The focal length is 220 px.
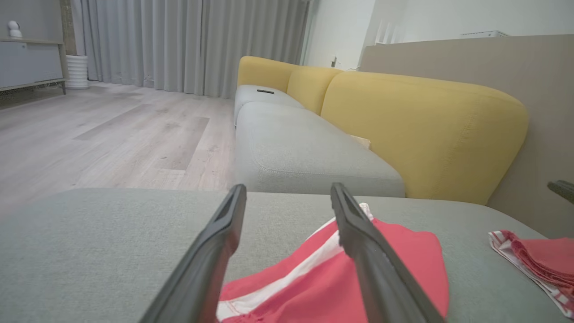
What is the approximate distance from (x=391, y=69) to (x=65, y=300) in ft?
5.60

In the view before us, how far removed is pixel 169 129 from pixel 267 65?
4.876 feet

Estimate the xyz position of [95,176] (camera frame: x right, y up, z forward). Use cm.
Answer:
(-89.2, -2.6, 99.3)

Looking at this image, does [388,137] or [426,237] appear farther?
[388,137]

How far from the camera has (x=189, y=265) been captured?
0.211 feet

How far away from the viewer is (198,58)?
3.20 metres

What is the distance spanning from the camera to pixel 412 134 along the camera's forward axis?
0.81 meters

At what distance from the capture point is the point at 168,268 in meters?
0.24

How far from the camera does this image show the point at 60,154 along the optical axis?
1.11 meters

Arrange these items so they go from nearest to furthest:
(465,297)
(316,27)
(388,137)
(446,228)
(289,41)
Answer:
(465,297) → (446,228) → (388,137) → (316,27) → (289,41)

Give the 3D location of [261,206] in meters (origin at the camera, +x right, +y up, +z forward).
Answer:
(-0.046, -0.063, 0.391)

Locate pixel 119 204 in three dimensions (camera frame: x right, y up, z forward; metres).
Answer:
(-0.262, -0.052, 0.336)

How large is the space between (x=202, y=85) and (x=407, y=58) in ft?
9.83

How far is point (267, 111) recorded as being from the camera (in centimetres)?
122.8

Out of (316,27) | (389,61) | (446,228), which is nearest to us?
(446,228)

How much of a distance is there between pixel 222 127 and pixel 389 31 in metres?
1.62

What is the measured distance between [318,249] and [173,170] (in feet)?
3.70

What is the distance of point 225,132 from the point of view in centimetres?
192.6

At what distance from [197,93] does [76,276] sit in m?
3.65

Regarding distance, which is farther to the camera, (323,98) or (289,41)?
(289,41)

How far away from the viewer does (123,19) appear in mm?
2813

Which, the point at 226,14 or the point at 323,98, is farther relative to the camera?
the point at 226,14

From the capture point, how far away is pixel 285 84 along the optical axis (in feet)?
8.96
